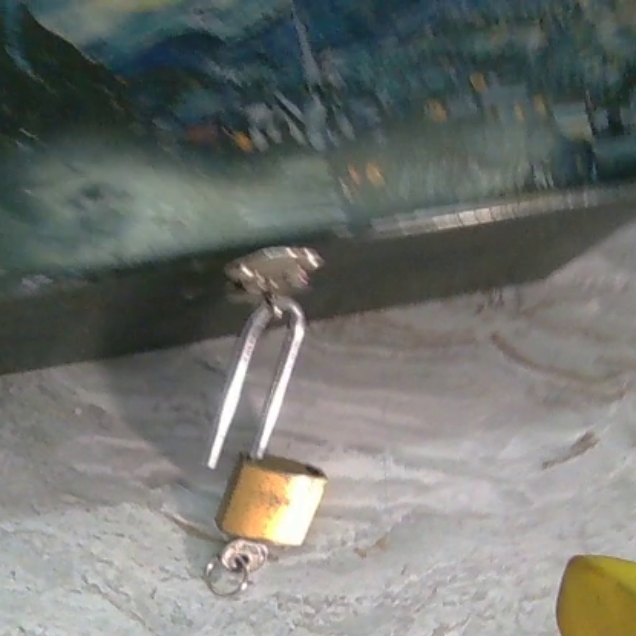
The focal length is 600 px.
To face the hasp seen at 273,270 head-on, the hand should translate 5 millimeters to the right and 30 millimeters up.
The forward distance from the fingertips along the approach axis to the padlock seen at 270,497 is 85 millimeters.
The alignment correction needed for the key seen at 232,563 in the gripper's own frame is 6 millimeters to the left and 75 millimeters down.
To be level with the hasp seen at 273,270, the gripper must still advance 73 millimeters.
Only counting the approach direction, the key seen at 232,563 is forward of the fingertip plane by 86 millimeters.
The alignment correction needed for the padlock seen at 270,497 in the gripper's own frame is 6 millimeters to the right and 46 millimeters down.
